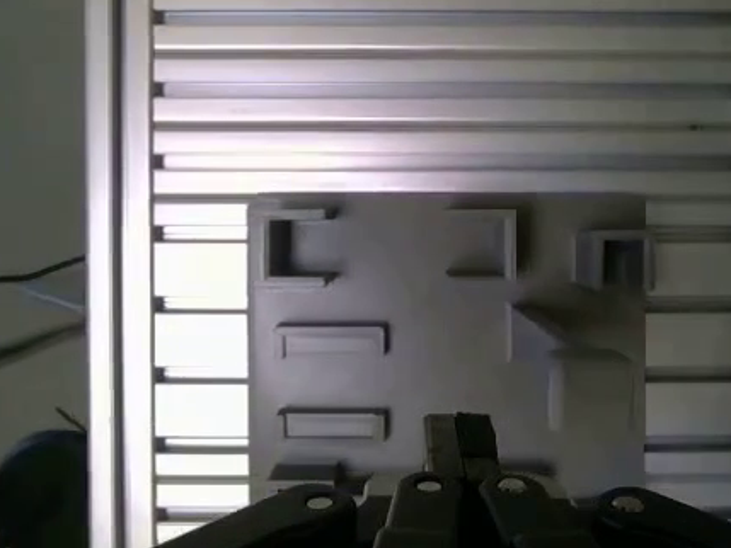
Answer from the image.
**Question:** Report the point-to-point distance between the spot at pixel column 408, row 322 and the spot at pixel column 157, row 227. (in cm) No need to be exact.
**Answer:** 15 centimetres

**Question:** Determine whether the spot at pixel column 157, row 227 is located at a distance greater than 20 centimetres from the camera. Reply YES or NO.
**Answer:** YES

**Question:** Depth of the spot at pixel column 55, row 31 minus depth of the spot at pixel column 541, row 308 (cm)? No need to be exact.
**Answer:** 81 centimetres

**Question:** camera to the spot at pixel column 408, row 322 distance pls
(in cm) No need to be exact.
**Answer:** 37 centimetres

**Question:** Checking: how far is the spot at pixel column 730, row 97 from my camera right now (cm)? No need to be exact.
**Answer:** 35 centimetres

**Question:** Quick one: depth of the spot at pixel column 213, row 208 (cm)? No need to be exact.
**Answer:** 38 centimetres

